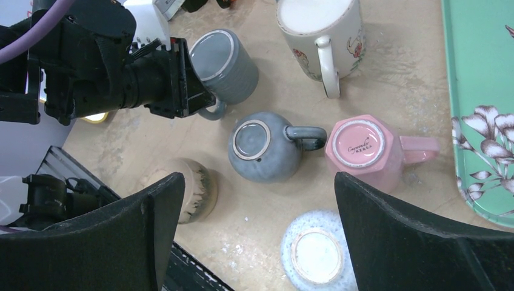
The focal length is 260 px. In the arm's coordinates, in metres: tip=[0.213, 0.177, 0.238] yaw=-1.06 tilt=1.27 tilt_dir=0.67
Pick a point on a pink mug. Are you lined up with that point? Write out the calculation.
Pink mug: pixel (368, 153)
Spot straight below the gripper: (326, 208)
Gap right in the image ≈ 0.053 m
Gap up in the image ≈ 0.043 m
Image right, in the arm's axes = (cos(yaw), sin(yaw)) = (cos(-1.06), sin(-1.06)) = (0.489, -0.872)
Image up, in the arm's axes = (-sin(yaw), cos(yaw)) = (0.872, 0.489)
Move = gap right × image right + gap up × image up = 0.053 × (0.489, -0.872) + 0.043 × (0.872, 0.489) = (0.063, -0.025) m
Goal = tip + move = (0.213, 0.177) + (0.063, -0.025) = (0.276, 0.152) m
Distance to move = √(0.063² + (-0.025)²) = 0.068 m
Lined up (within 0.02 m)? 0.068 ≥ 0.02, so no
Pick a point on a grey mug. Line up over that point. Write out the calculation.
Grey mug: pixel (268, 142)
Spot straight below the gripper: (326, 208)
Gap right in the image ≈ -0.058 m
Gap up in the image ≈ 0.078 m
Image right, in the arm's axes = (cos(yaw), sin(yaw)) = (cos(-1.06), sin(-1.06)) = (0.489, -0.872)
Image up, in the arm's axes = (-sin(yaw), cos(yaw)) = (0.872, 0.489)
Move = gap right × image right + gap up × image up = -0.058 × (0.489, -0.872) + 0.078 × (0.872, 0.489) = (0.040, 0.089) m
Goal = tip + move = (0.213, 0.177) + (0.040, 0.089) = (0.253, 0.266) m
Distance to move = √(0.040² + 0.089²) = 0.098 m
Lined up to begin with (within 0.02 m)? 0.098 ≥ 0.02, so no
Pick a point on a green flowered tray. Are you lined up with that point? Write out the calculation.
Green flowered tray: pixel (479, 19)
Spot straight below the gripper: (326, 208)
Gap right in the image ≈ 0.197 m
Gap up in the image ≈ 0.228 m
Image right, in the arm's axes = (cos(yaw), sin(yaw)) = (cos(-1.06), sin(-1.06)) = (0.489, -0.872)
Image up, in the arm's axes = (-sin(yaw), cos(yaw)) = (0.872, 0.489)
Move = gap right × image right + gap up × image up = 0.197 × (0.489, -0.872) + 0.228 × (0.872, 0.489) = (0.295, -0.060) m
Goal = tip + move = (0.213, 0.177) + (0.295, -0.060) = (0.508, 0.117) m
Distance to move = √(0.295² + (-0.060)²) = 0.301 m
Lined up (within 0.02 m)? 0.301 ≥ 0.02, so no
